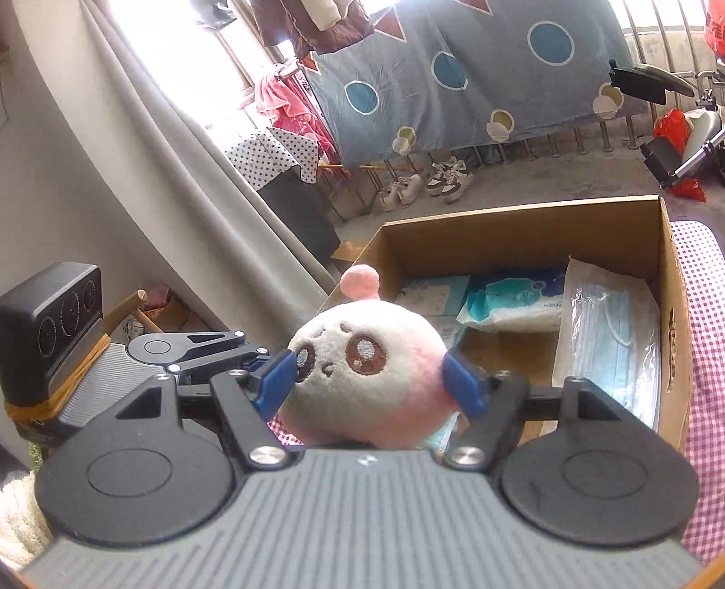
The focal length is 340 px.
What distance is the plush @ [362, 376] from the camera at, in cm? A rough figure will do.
13 centimeters
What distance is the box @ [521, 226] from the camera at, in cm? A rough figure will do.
38 centimeters
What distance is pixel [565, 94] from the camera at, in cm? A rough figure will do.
121 centimeters
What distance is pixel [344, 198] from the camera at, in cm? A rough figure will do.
228 centimeters
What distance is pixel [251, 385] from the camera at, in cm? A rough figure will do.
10 centimeters
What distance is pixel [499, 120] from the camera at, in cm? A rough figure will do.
150 centimeters
